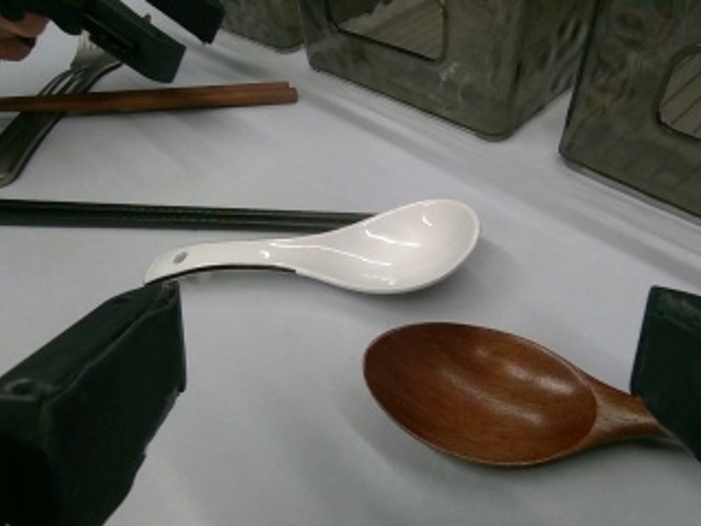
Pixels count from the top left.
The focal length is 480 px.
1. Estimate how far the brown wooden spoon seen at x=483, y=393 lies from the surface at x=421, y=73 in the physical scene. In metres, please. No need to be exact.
About 0.17 m.
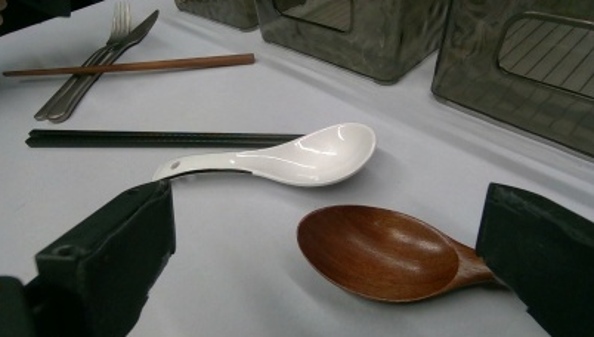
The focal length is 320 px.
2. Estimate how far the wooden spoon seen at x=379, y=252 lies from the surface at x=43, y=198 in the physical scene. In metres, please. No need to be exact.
About 0.21 m.
